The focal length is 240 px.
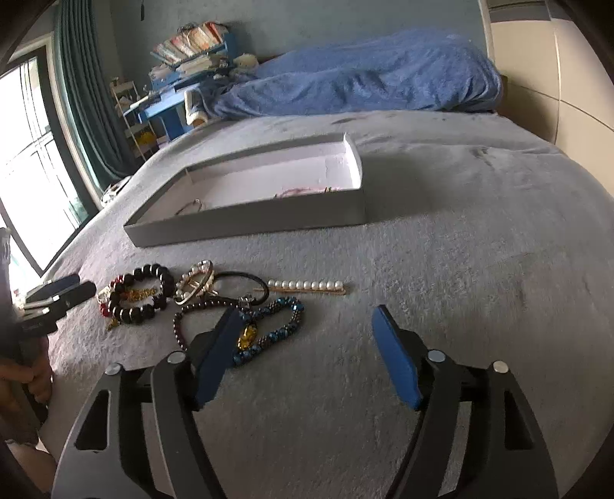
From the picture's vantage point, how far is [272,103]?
840 mm

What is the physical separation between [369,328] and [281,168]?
27.9cm

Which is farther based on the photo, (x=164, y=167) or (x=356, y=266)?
(x=164, y=167)

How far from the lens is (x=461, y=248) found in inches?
6.41

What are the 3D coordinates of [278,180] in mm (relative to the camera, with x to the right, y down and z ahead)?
(-34, -97, 310)

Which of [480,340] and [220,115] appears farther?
[220,115]

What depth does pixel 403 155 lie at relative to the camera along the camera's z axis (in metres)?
0.327

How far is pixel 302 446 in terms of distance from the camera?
8.7 cm

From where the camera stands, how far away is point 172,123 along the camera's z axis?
155.7 centimetres

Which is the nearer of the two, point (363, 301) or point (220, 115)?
point (363, 301)

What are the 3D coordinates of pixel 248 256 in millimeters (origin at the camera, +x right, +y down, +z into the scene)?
(-49, 4, 206)

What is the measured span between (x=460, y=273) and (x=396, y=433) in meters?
0.118

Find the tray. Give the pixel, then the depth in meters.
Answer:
(250, 225), 0.219 meters

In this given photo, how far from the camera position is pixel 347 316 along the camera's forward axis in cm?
14.3

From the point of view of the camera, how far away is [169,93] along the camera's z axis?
112.3 centimetres

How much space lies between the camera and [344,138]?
1.059ft

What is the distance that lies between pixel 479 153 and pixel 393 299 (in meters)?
0.361

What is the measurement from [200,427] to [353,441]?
3.31 inches

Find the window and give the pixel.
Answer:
(34, 153)
